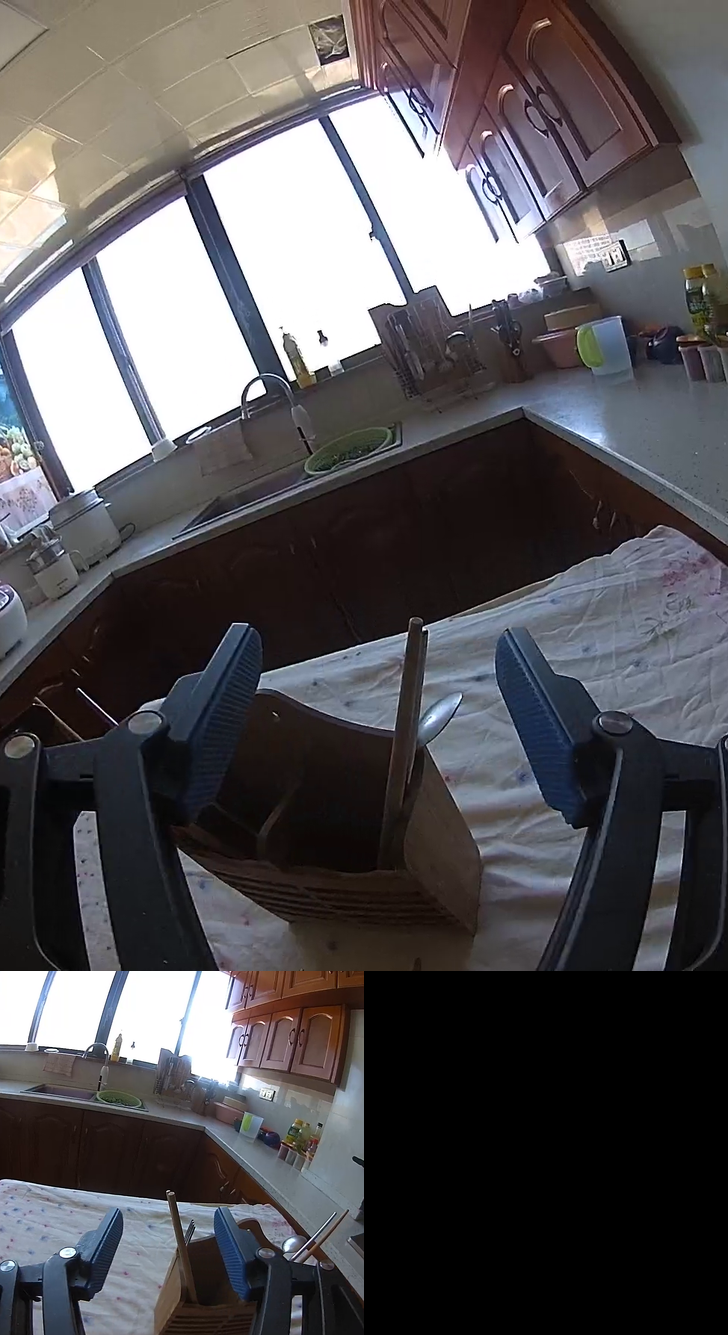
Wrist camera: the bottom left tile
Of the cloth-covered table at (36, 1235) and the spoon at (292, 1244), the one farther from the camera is the cloth-covered table.
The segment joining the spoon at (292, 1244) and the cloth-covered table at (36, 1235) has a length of 0.408m.
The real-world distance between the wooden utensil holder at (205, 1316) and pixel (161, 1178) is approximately 1.201m.
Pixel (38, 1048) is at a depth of 1.360m.
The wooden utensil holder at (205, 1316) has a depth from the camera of 0.179m.
